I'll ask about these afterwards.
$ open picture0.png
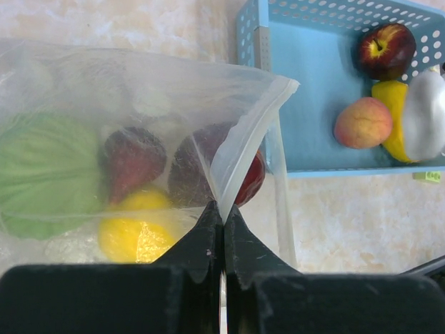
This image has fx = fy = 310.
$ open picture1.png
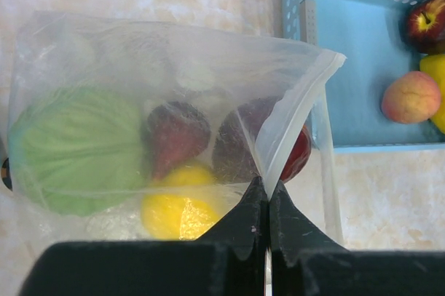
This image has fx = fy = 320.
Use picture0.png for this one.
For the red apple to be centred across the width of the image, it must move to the left.
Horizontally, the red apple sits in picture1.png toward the right.
